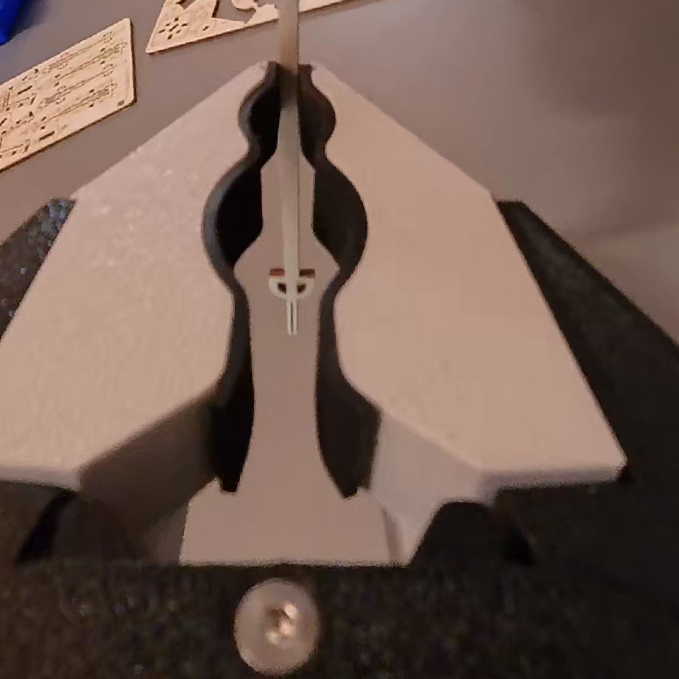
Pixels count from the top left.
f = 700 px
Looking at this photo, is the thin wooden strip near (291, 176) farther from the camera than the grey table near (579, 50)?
No.
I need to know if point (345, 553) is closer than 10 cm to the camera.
No.
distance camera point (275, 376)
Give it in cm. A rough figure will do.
Approximately 25 cm.
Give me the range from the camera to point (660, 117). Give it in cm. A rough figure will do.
Approximately 24 cm.
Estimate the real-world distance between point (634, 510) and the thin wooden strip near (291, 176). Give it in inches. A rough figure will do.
Approximately 3 in.
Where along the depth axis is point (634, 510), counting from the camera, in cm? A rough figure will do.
Approximately 7 cm.
